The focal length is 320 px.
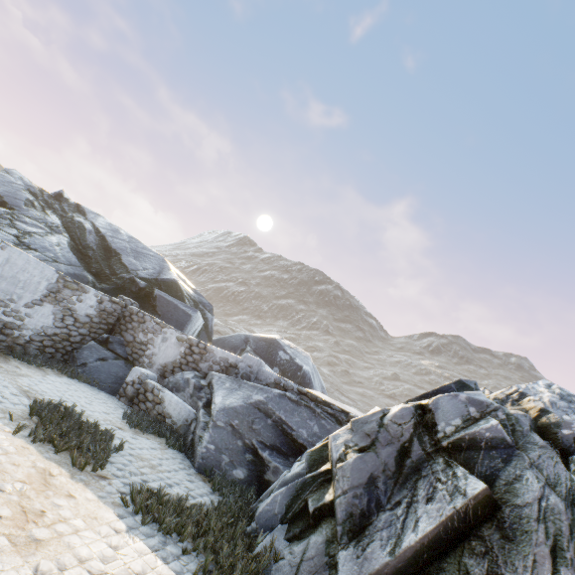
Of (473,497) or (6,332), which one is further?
(6,332)

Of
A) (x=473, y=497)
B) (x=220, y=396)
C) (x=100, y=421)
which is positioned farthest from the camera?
(x=220, y=396)

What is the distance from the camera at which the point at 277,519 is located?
5.68m

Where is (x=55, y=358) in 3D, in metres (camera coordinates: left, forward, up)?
(8.29, 11.00, -2.54)

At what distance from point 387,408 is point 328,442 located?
176cm

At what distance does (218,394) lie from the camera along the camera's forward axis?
926 centimetres

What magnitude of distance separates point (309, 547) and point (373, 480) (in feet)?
4.74

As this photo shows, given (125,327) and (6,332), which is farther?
(125,327)

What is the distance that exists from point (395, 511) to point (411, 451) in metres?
1.01

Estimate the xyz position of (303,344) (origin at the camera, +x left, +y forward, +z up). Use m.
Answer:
(-3.20, 66.00, -12.03)

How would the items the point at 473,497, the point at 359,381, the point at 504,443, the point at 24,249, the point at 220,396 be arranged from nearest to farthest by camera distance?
the point at 473,497 → the point at 504,443 → the point at 220,396 → the point at 24,249 → the point at 359,381

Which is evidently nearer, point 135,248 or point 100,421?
point 100,421

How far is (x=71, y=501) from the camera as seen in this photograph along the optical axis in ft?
14.7

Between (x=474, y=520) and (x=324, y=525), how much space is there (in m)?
2.24

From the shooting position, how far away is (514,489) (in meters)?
4.42

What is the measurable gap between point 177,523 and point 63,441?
2577 mm

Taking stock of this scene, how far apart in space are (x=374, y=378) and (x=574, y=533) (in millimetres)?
60663

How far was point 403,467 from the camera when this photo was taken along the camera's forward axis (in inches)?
206

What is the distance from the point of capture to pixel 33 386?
26.4ft

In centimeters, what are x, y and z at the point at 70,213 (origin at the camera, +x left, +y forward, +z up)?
(1266, 1825, 426)

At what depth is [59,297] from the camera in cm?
1061

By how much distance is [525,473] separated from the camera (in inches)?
180

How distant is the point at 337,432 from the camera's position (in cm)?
644
